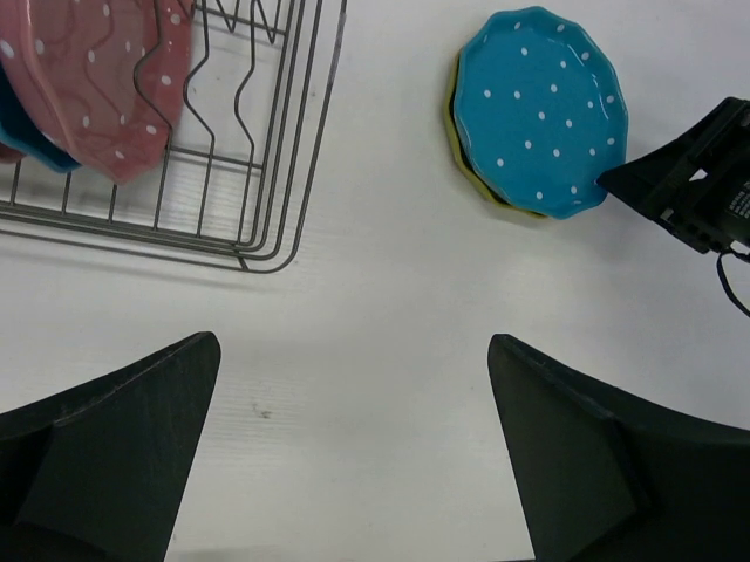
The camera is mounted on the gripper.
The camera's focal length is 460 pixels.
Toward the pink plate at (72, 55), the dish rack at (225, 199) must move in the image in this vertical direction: up.
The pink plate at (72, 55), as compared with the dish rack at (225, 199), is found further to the left in the image.
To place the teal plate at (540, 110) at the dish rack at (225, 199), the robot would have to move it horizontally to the left in the image.
